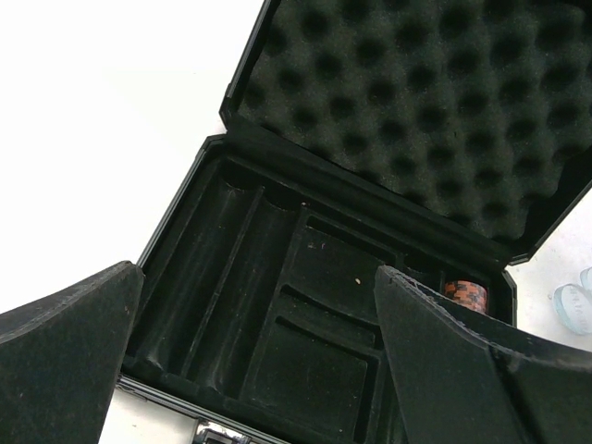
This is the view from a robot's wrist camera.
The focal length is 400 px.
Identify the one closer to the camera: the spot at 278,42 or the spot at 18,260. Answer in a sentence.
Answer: The spot at 18,260 is the nearer one.
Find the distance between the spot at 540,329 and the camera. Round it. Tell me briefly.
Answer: Close to 45 centimetres.
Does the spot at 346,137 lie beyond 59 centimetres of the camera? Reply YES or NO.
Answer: NO
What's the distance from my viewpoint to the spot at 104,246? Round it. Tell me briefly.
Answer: Close to 32 centimetres.
